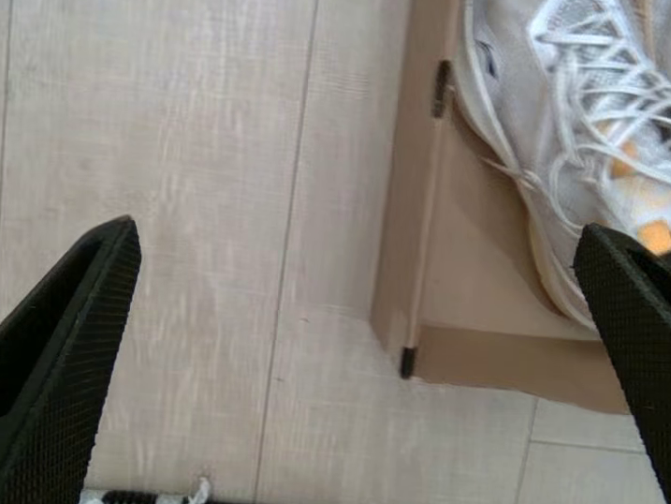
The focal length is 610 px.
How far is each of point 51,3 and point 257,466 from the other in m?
0.363

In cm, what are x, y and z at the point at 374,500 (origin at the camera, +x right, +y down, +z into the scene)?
(3.0, 19.5, 47.4)

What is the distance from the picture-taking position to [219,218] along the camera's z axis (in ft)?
1.446

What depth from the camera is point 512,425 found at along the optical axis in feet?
1.568

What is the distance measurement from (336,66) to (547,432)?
324 millimetres

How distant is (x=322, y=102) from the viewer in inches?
17.46

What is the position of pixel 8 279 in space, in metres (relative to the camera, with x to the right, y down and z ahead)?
(-0.233, 0.020, 0.422)

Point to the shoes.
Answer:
(579, 99)

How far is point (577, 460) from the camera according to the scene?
0.486 meters

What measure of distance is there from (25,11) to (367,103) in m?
0.243

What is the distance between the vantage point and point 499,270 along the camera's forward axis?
17.04 inches

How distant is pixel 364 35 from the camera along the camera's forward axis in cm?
44.3

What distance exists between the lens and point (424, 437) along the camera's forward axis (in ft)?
1.554

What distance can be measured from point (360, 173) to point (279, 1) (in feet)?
0.440

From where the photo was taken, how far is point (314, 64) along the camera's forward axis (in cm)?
44.0
